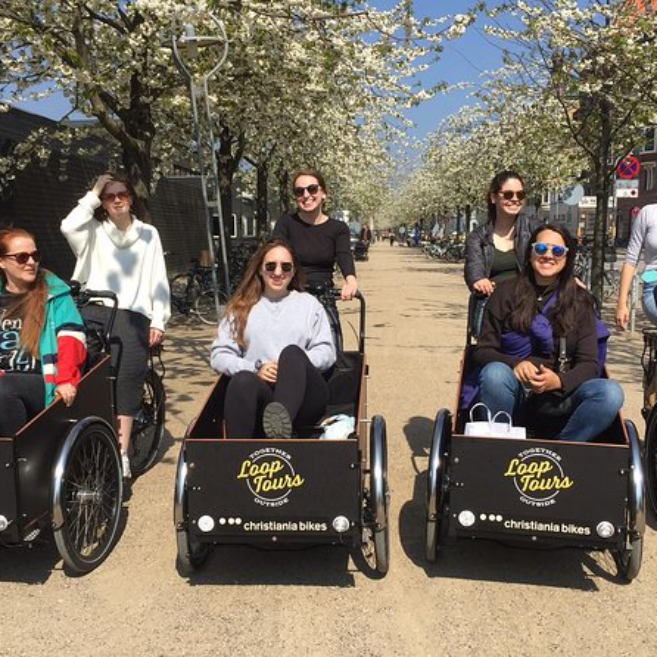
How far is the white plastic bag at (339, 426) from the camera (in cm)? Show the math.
Opposite edges: (319, 427), (355, 427)
Actual size ≈ 17.9 cm
Size in pixels = 355 - 319 = 36 px
Focal length ≈ 780 px
Distance from the camera = focal length × actual size / size in pixels = 780 × 17.9 / 36 = 387.8 cm
